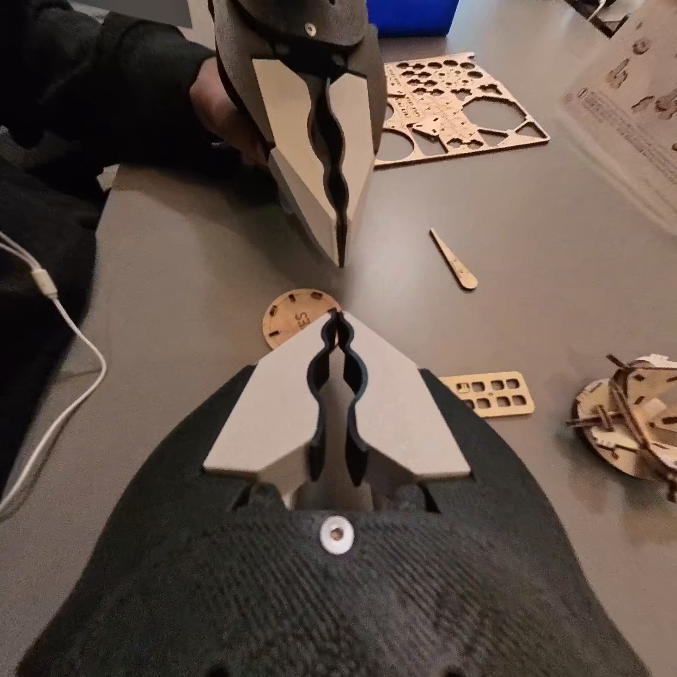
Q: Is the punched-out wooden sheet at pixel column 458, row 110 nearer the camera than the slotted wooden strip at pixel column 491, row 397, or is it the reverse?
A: the slotted wooden strip
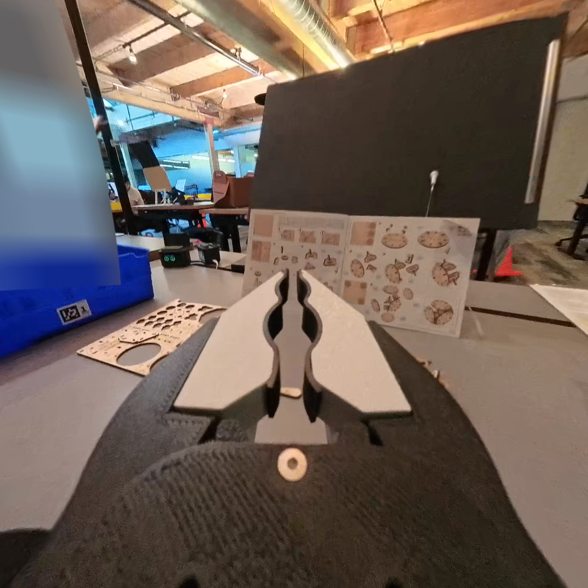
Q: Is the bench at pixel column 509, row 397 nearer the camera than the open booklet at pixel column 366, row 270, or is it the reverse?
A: the bench
